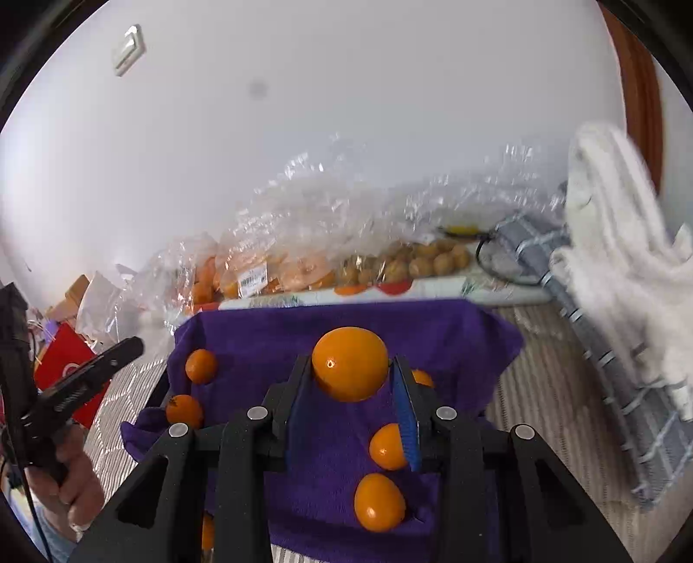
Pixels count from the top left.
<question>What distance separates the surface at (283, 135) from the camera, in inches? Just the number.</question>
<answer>12</answer>
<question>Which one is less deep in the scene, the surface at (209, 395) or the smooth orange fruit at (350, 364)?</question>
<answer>smooth orange fruit at (350, 364)</answer>
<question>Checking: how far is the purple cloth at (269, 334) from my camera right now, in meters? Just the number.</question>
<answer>0.28</answer>
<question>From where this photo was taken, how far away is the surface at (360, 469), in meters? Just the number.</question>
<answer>0.16</answer>
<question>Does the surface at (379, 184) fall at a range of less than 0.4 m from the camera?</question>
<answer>yes</answer>
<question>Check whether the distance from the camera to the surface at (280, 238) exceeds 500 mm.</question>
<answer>no</answer>
